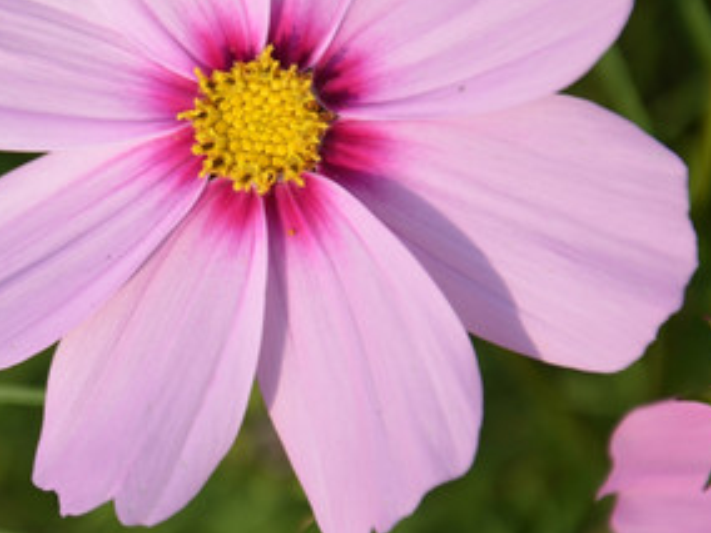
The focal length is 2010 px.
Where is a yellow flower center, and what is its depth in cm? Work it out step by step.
Pixel: (256, 123)
Edge pixels: (181, 113), (321, 138)
Apparent size = √((321 - 181)² + (138 - 113)²) = 142 px
True size ≈ 1.4 cm
Distance from the camera = focal length × true size / apparent size = 2010 × 1.4 / 142 = 19.8 cm
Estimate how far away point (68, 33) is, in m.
0.196
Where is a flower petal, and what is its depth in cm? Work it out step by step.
Pixel: (361, 366)
Edge pixels: (321, 178), (394, 524)
Apparent size = √((394 - 321)² + (524 - 178)²) = 354 px
True size ≈ 3.3 cm
Distance from the camera = focal length × true size / apparent size = 2010 × 3.3 / 354 = 18.7 cm
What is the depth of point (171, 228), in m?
0.195
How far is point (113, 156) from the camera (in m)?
0.198
